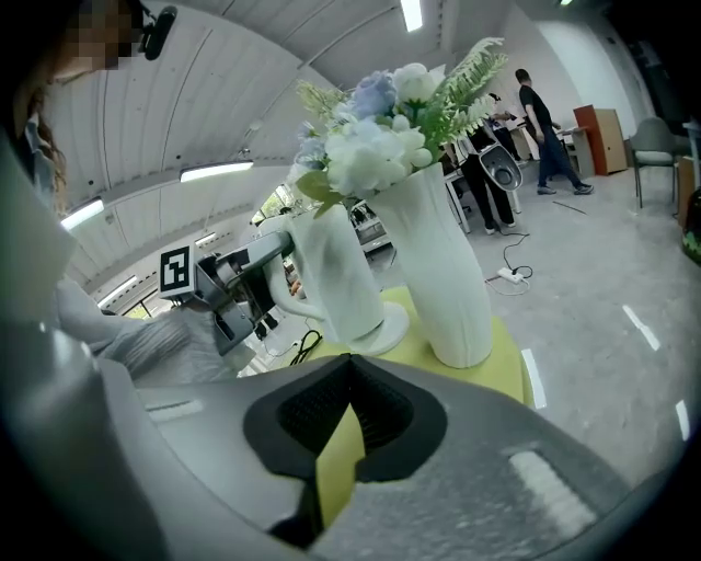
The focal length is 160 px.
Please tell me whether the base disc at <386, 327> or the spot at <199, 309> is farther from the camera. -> the base disc at <386, 327>
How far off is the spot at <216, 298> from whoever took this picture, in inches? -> 6.4 in
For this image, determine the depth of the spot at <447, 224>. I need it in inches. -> 4.9 in
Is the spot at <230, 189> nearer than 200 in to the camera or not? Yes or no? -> yes
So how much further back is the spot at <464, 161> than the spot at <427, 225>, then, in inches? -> 42.4 in
